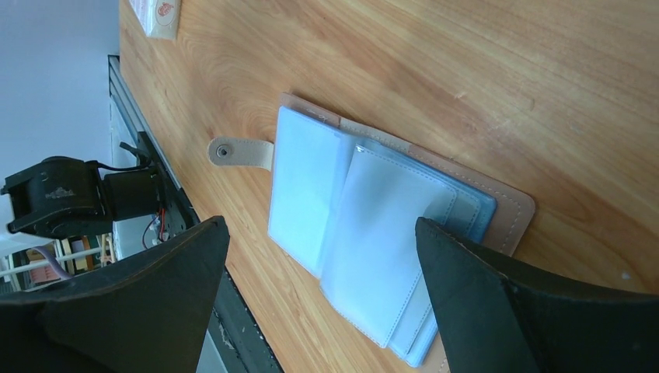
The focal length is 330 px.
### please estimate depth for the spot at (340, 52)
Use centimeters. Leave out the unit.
18.1

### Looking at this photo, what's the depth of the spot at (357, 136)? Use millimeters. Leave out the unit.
177

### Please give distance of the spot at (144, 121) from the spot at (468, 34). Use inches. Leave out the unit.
19.5

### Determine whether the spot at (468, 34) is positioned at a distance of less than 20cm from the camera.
Yes.

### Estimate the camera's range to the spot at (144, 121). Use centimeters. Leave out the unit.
49.9

